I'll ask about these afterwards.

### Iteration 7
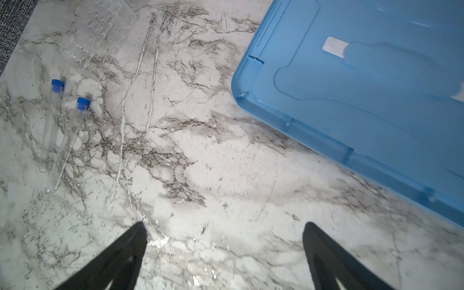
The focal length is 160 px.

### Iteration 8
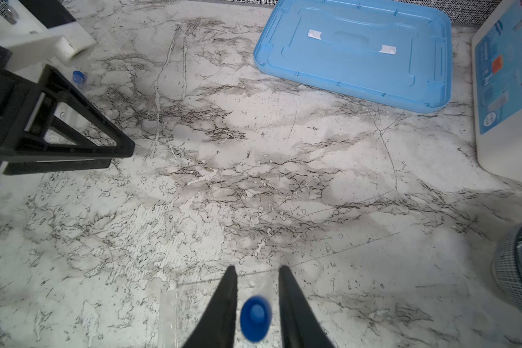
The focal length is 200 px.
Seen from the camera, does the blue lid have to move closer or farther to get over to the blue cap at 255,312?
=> closer
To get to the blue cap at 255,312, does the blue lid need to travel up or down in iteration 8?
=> down
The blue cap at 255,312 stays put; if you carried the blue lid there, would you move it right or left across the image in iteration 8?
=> left
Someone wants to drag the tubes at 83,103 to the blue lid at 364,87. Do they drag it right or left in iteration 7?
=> right
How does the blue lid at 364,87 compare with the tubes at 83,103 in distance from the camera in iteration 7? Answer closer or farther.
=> closer
